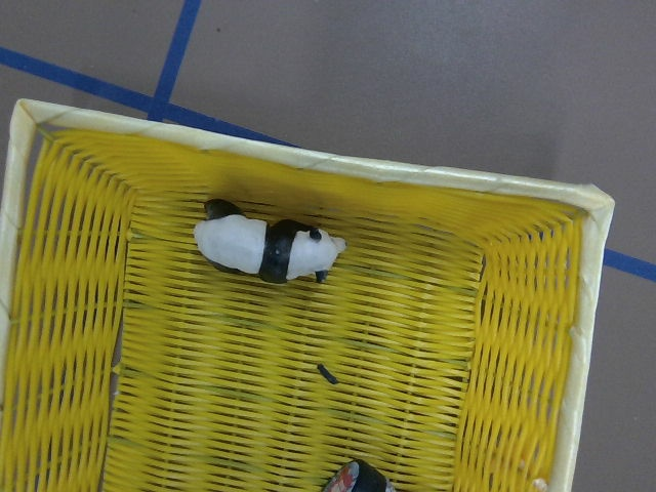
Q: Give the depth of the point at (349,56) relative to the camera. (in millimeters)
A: ~290 mm
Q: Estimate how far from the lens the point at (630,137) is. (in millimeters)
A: ~289 mm
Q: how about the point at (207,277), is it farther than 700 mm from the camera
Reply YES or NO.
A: NO
